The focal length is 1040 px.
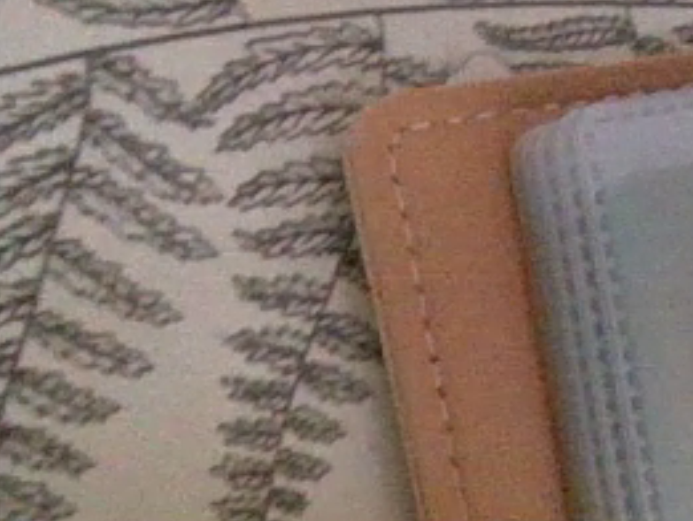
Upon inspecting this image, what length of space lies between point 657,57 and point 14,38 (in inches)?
2.25

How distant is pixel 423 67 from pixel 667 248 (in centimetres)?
2.7

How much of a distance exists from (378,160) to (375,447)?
2.4 cm

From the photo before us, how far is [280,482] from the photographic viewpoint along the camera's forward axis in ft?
0.284

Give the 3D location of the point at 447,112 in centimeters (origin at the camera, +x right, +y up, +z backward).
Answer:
(0.9, 1.2, -9.1)

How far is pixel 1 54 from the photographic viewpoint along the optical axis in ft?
0.276

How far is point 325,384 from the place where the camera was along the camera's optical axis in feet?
0.291

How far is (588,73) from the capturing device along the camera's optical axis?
98 millimetres

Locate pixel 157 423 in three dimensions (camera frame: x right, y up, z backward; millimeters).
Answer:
(-15, -13, -84)

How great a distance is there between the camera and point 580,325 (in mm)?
84

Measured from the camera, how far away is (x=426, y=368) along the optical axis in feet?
0.289

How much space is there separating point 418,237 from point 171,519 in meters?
0.031

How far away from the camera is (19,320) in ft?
0.270

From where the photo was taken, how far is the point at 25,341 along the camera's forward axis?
0.270 ft

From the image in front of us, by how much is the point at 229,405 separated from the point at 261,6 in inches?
1.29

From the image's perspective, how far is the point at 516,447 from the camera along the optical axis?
8.7cm

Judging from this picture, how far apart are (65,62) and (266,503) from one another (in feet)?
0.125

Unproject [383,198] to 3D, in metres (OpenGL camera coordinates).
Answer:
(0.003, 0.005, -0.089)
